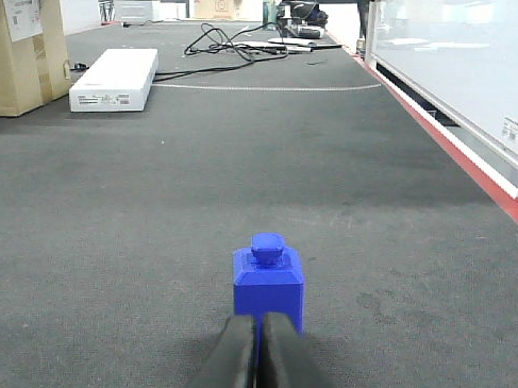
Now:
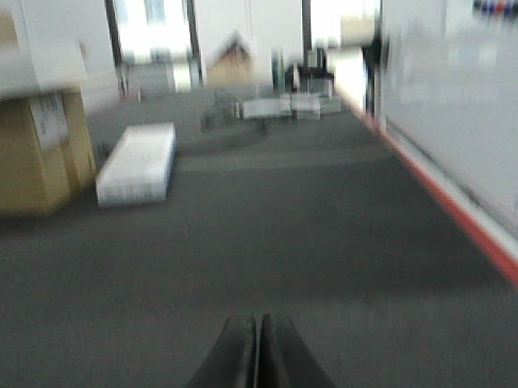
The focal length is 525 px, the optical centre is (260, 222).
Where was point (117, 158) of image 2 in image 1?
[94, 70]
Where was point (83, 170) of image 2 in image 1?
[57, 77]
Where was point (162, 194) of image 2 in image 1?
[139, 106]
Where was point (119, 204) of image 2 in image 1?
[94, 112]
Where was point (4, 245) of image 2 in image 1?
out of view
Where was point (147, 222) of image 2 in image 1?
[121, 130]
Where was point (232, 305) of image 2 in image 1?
[206, 205]
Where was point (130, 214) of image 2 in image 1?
[104, 122]
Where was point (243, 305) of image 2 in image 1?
[217, 206]
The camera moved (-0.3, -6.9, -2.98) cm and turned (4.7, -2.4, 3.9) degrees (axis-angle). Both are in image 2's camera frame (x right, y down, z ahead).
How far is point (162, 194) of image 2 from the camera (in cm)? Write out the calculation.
In image 1: (139, 106)
Lens distortion: small
With the camera's turn undone = (139, 106) rotated by (-4.7, 2.4, -3.9) degrees = (157, 159)
Parallax in y = 159 - 194 = -35 px
Pixels from centre = 159 - 222 = -63 px
Depth = (focal length · move down - pixels from centre · move ahead) / parallax = (525 · (-6.9) - (-63) · (-2.98)) / (-35) = (-3622.5 - 187.74) / (-35) = -3810.24 / (-35) = 108.9 cm
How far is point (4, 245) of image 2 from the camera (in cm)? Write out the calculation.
In image 1: out of view, so can't triangulate
Depth ≈ 91.3 cm
